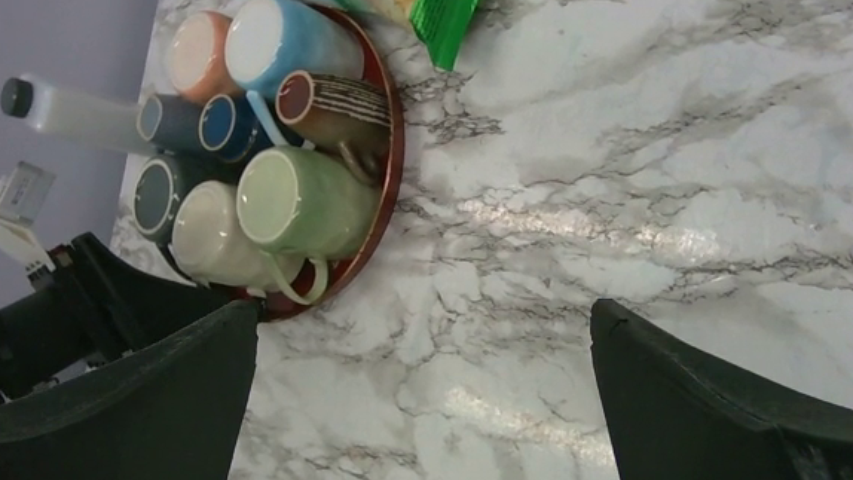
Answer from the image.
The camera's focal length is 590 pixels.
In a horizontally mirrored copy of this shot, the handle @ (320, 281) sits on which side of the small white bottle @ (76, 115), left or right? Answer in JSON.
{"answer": "left"}
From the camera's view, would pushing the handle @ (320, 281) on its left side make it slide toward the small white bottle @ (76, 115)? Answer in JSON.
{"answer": "no"}
